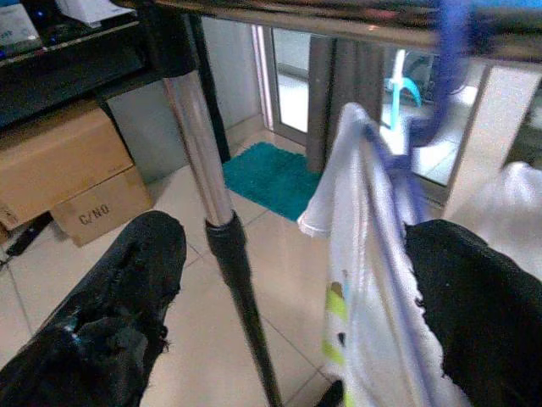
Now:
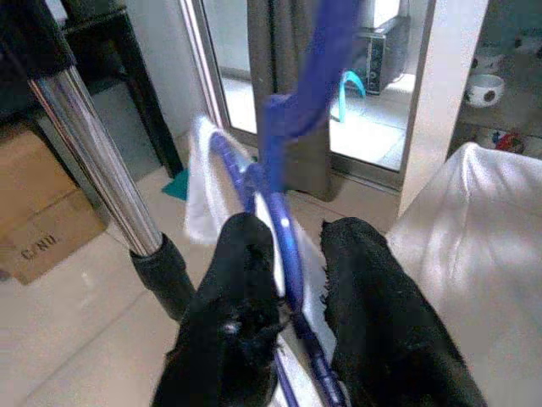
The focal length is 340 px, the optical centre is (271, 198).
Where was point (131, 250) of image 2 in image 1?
[206, 219]
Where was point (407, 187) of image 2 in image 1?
[453, 202]
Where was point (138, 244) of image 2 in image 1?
[214, 214]
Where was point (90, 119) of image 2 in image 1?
[194, 108]
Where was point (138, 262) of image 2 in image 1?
[210, 231]
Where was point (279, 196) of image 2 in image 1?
moved
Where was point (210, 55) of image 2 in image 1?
[270, 52]
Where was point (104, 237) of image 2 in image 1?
hidden
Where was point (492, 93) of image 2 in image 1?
out of view
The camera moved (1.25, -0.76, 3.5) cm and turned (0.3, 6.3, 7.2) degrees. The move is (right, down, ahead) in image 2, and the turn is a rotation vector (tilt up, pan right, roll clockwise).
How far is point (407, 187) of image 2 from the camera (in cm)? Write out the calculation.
Match in image 1: (453, 202)
Lens distortion: small
Corrected for the turn = (453, 202) rotated by (-0.3, -6.3, -7.2) degrees = (407, 184)
Shift in y = 184 − 187 = -3 px, too small to triangulate
Estimated depth ≈ 73.5 cm
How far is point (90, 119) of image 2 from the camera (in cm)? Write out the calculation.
Match in image 1: (194, 108)
Lens distortion: small
Corrected for the turn = (194, 108) rotated by (-0.3, -6.3, -7.2) degrees = (143, 120)
Shift in x = 143 − 90 = 53 px
Pixels from centre = 143 − 271 = -128 px
Depth = (focal length × move right − pixels from centre × move ahead) / shift = (340 × 1.25 − (-128) × 3.5) / 53 = (425 − (-448)) / 53 = 873 / 53 = 16.5 cm
